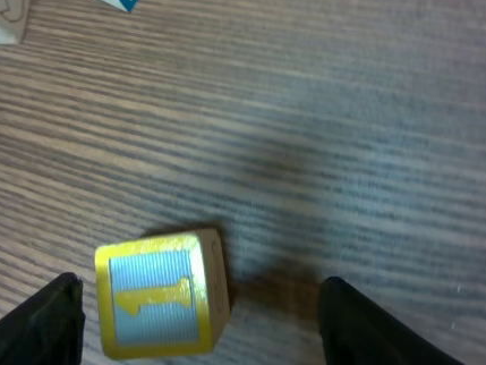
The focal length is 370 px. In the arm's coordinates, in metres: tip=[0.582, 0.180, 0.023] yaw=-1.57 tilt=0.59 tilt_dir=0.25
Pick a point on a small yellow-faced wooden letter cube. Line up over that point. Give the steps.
Small yellow-faced wooden letter cube: at (163, 308)
Going straight down, the gripper lands at: (208, 294)
Gap right in the image ≈ -0.011 m
Gap up in the image ≈ -0.004 m
Image right, in the arm's axes = (cos(yaw), sin(yaw)) = (cos(-1.57), sin(-1.57)) = (0.001, -1.000)
Image up, in the arm's axes = (-sin(yaw), cos(yaw)) = (1.000, 0.001)
Move = gap right × image right + gap up × image up = -0.011 × (0.001, -1.000) + (-0.004) × (1.000, 0.001) = (-0.004, 0.011) m
Goal = tip + move = (0.582, 0.180) + (-0.004, 0.011) = (0.578, 0.191) m
Length of the move = √((-0.004)² + 0.011²) = 0.012 m
Lined up before the move (within 0.02 m)? 0.012 < 0.02, so yes
